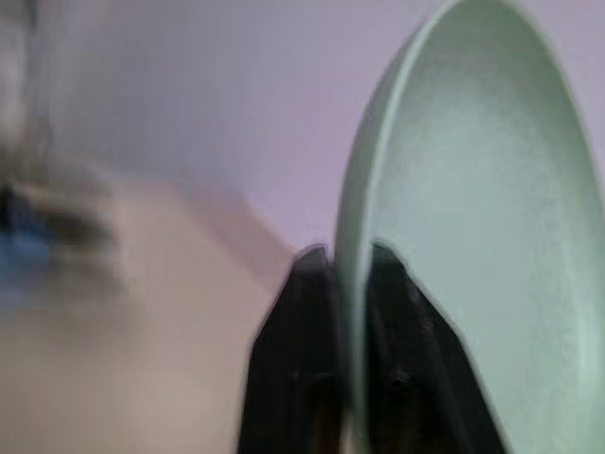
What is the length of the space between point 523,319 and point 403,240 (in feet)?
0.304

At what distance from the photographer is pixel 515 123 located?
0.528 feet

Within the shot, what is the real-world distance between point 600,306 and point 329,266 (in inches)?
7.35

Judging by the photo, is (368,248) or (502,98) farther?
(502,98)

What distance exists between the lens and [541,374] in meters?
0.172

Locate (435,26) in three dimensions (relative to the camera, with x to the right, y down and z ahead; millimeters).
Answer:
(36, -55, 107)

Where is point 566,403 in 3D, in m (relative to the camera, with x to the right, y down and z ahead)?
(0.118, 0.079, 0.175)

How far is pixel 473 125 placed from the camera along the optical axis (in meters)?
0.143

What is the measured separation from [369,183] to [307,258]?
18mm

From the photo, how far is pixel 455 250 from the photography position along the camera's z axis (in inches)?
5.42

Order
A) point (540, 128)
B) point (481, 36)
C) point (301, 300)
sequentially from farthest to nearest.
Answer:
point (540, 128) → point (481, 36) → point (301, 300)

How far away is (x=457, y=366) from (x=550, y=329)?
152 millimetres

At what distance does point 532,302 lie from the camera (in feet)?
0.577

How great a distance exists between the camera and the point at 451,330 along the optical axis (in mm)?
65

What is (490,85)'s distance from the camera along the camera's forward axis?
14.4 cm

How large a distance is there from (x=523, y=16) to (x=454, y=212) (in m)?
0.069

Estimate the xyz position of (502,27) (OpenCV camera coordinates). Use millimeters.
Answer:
(66, -66, 130)

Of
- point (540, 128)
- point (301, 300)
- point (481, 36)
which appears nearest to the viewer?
point (301, 300)

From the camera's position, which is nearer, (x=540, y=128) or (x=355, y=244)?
(x=355, y=244)

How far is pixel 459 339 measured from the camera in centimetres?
6.5

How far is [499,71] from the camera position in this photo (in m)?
0.143

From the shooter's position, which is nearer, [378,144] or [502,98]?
[378,144]
